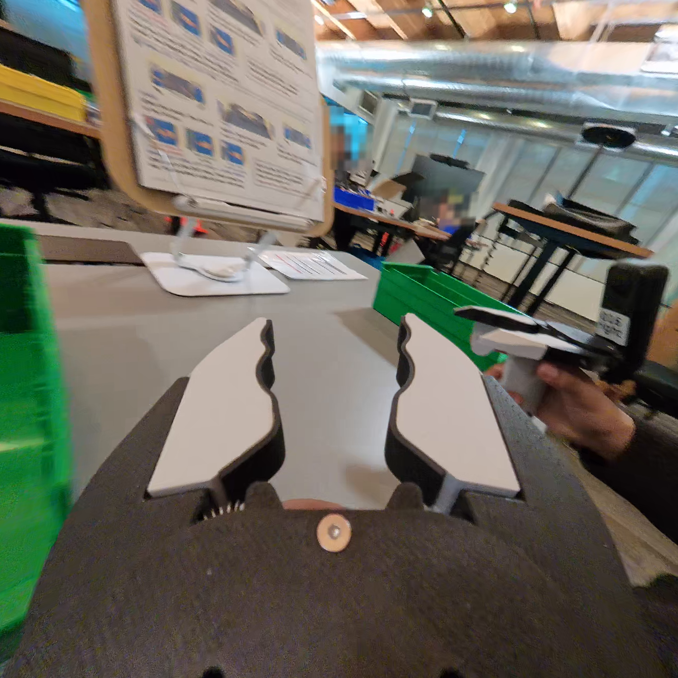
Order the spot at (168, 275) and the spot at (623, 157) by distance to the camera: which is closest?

The spot at (168, 275)

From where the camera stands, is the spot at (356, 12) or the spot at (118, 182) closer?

The spot at (118, 182)

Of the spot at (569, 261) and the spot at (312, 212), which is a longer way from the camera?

The spot at (569, 261)

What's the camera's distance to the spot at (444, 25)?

4.37 metres

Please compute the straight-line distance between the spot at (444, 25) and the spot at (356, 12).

1.37 metres

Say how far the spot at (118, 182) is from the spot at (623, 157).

7.16 metres

